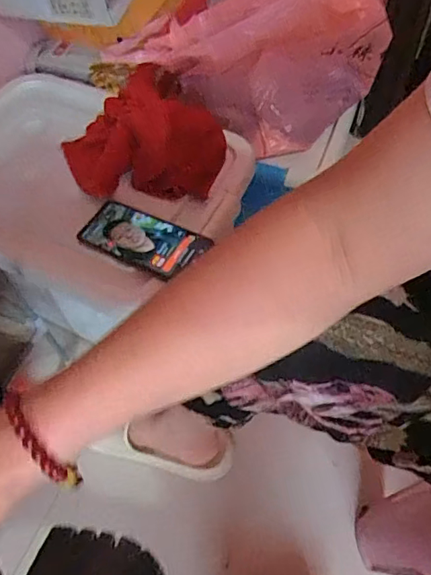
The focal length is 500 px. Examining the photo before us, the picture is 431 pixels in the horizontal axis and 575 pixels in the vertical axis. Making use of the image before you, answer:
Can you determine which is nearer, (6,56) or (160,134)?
(160,134)

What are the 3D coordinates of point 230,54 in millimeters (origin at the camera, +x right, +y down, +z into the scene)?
(24, -373, 781)

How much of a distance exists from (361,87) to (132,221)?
0.476 m

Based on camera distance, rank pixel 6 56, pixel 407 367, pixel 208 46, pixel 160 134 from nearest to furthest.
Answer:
pixel 407 367 < pixel 160 134 < pixel 208 46 < pixel 6 56

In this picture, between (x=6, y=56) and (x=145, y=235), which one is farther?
(x=6, y=56)

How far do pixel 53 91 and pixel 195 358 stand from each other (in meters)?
0.712

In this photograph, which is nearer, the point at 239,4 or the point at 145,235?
the point at 145,235

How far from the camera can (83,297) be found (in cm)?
60.5

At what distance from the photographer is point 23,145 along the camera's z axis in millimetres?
747

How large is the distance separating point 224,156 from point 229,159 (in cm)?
2.5

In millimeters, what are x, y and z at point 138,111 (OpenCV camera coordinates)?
(-106, -241, 673)

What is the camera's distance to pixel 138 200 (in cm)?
67.7

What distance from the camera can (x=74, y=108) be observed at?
2.710 ft

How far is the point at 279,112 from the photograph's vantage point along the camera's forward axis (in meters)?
0.804

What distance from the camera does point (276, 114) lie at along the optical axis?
803 mm

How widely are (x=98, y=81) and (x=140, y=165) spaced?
268 mm

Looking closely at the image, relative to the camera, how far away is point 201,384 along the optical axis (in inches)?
12.11

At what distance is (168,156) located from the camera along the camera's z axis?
69.7 centimetres

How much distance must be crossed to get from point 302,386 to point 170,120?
18.19 inches

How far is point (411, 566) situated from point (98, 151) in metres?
0.643

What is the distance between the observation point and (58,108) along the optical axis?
82.1 centimetres

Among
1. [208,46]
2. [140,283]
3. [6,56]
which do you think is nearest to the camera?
[140,283]

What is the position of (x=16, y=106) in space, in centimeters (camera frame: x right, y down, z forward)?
(-32.4, -29.4, 79.9)
